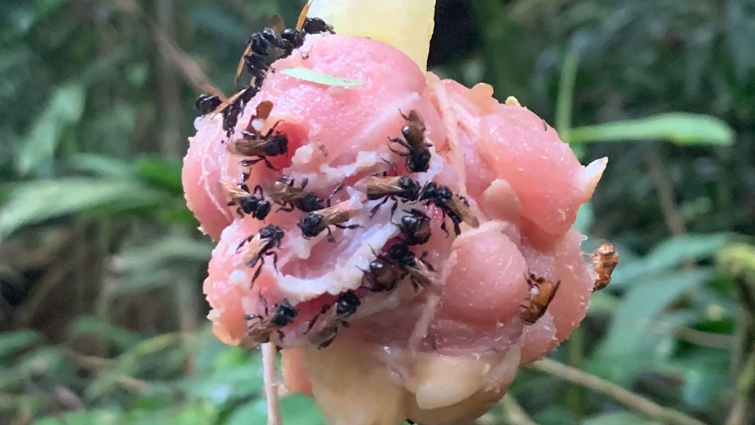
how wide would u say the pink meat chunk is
6.4 cm.
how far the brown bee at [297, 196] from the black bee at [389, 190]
1.4 cm.
